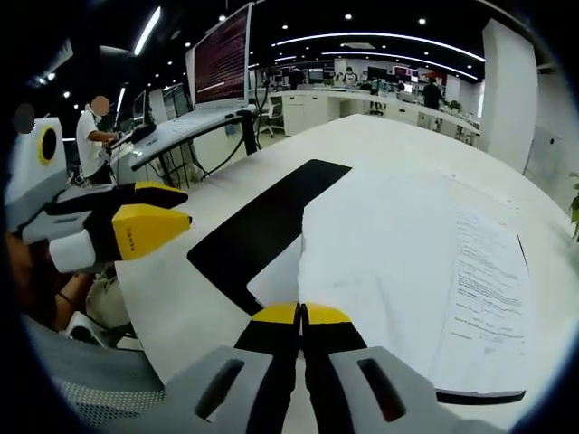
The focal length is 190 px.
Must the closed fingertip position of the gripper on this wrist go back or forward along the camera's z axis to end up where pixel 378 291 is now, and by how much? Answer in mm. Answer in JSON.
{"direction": "forward", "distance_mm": 29}

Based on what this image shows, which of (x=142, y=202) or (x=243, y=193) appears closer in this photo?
(x=142, y=202)

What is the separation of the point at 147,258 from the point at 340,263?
0.864 feet

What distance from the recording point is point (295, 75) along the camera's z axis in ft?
12.638

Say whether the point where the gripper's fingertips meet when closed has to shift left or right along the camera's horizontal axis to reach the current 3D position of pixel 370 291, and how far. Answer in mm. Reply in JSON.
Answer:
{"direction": "right", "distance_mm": 61}

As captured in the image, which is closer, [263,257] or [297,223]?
[263,257]

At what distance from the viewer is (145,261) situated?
20.9 centimetres

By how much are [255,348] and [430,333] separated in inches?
5.87

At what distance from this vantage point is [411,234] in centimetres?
20.5

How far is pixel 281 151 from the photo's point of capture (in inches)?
18.13

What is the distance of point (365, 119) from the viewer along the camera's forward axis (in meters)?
0.768

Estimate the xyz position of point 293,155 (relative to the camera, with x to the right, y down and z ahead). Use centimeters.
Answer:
(-0.8, -15.8, 43.2)

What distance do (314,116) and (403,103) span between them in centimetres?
122.0

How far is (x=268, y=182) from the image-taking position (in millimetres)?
339

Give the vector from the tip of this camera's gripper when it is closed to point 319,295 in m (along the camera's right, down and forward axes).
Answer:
(0.015, -0.002, 0.023)

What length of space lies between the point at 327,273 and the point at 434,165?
0.429 meters

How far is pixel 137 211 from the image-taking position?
0.076 meters

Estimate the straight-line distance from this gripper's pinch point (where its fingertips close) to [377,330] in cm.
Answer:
7.2

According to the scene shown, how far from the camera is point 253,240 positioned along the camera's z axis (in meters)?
0.231

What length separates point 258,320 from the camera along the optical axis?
8.1cm

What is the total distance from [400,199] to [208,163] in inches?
72.16

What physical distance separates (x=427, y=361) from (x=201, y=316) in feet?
0.688

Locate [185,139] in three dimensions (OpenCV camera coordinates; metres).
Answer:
(-0.192, -0.142, 0.268)

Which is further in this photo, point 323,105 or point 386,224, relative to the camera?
point 323,105

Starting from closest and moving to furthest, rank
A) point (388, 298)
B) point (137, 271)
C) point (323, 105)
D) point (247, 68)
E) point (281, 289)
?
point (388, 298) < point (281, 289) < point (137, 271) < point (247, 68) < point (323, 105)

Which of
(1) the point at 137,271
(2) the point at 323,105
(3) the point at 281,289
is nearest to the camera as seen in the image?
(3) the point at 281,289

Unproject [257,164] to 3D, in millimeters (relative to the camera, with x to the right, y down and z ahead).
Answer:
(-89, -130, 409)
